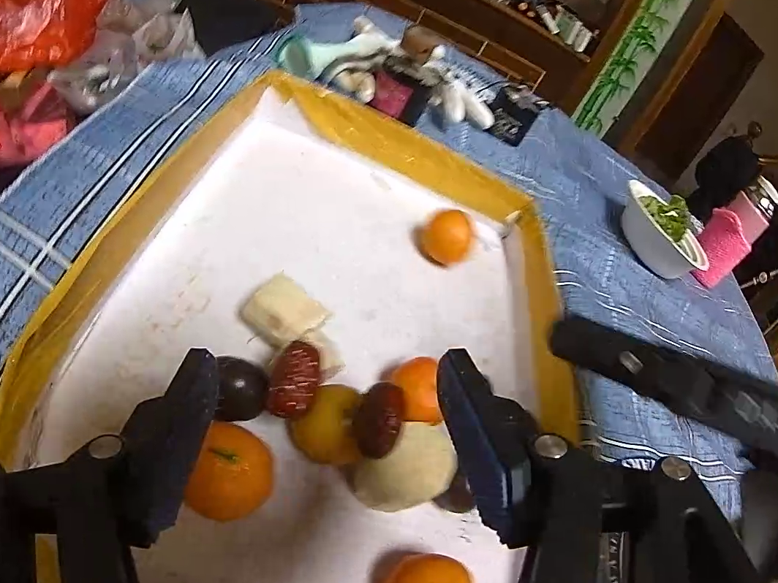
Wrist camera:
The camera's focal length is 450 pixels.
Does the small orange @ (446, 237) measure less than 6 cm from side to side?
yes

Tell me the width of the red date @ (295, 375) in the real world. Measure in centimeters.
Maybe 1.7 cm.

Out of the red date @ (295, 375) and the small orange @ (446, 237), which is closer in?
the red date

